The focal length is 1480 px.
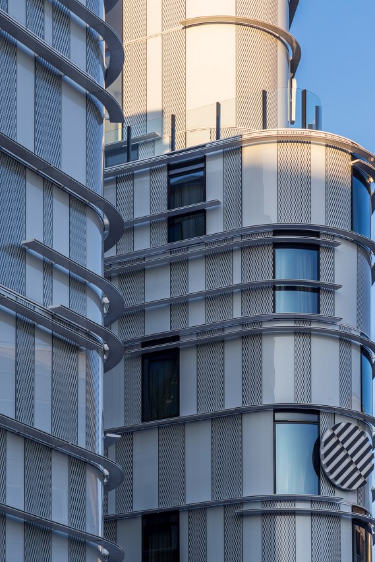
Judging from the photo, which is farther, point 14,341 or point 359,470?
point 359,470

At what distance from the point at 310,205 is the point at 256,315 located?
4.47m

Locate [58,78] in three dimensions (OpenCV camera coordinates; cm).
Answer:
(-346, -546, 3989)

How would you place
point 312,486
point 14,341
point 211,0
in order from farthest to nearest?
point 211,0 → point 312,486 → point 14,341

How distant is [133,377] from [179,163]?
8.11 m

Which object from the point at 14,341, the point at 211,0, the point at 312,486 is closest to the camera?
the point at 14,341

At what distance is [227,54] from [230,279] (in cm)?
1366

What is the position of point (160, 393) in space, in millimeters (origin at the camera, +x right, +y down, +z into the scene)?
(-966, 4028, 52914)

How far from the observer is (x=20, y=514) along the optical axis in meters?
35.2

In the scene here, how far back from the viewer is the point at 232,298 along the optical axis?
52086mm

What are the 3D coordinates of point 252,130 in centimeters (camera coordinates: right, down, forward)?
(240, -554, 5441)

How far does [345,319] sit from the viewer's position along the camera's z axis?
169 ft

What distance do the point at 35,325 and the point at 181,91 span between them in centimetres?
2633

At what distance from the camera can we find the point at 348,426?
50419 millimetres

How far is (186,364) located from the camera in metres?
52.6

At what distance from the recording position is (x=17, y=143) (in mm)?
36944

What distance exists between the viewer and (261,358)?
50.7 m

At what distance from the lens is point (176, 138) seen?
55.7 metres

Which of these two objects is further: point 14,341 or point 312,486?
point 312,486

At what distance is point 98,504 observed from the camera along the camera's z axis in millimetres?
38999

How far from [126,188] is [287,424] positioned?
38.9 ft

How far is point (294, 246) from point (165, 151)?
6.93 metres

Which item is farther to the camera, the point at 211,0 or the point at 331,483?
the point at 211,0
